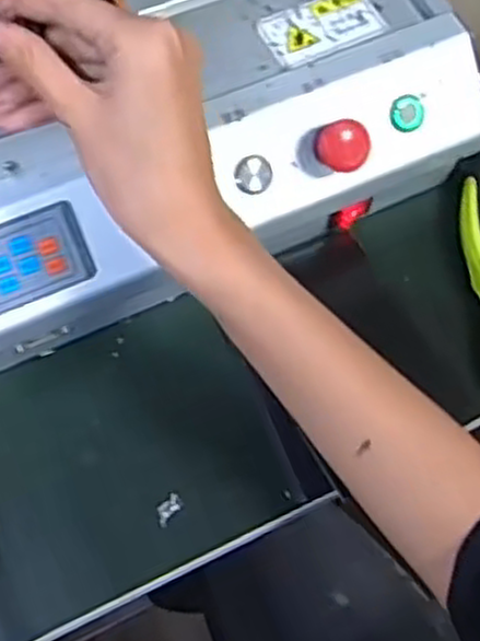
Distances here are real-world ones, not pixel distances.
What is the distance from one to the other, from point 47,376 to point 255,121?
198 mm

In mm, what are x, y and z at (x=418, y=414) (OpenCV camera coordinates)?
(84, 44, 390)

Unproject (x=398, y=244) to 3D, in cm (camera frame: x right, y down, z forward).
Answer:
(10.6, -5.1, 55.0)

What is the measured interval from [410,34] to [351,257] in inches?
5.73

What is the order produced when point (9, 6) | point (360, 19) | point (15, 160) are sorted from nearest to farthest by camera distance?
1. point (9, 6)
2. point (15, 160)
3. point (360, 19)

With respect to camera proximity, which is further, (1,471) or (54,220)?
(1,471)

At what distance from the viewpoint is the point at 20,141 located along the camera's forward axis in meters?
0.418

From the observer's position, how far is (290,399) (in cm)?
39.0

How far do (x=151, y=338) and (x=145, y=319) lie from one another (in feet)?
0.042

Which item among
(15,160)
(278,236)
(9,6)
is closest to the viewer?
(9,6)

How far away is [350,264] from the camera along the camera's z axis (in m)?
0.543

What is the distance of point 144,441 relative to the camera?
1.619 feet

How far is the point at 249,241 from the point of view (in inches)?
14.52

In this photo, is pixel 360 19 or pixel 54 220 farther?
pixel 360 19

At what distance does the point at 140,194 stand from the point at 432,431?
174mm

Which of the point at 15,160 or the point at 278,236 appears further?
the point at 278,236

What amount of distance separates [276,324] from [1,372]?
0.208m

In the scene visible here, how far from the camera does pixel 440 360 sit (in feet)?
1.663

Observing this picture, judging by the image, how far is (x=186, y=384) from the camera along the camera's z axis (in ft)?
1.661

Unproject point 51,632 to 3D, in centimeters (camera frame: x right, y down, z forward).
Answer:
(-10.3, 17.0, 45.6)

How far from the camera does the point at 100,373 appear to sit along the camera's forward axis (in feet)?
1.658

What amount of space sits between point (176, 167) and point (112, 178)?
28 millimetres

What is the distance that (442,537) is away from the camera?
1.277ft
